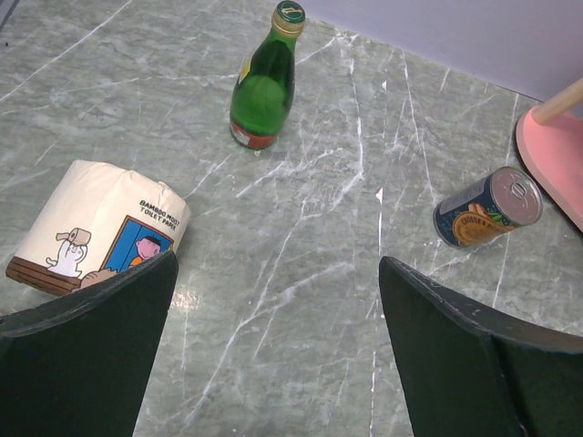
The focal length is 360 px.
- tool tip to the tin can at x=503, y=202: 14.2 inches.
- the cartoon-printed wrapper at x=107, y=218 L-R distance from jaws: 5.5 inches to the left.
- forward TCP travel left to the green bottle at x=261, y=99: 10.0 inches.
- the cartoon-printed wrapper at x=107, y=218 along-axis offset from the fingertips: 3.8 inches.
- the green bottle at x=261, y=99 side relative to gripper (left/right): Left.
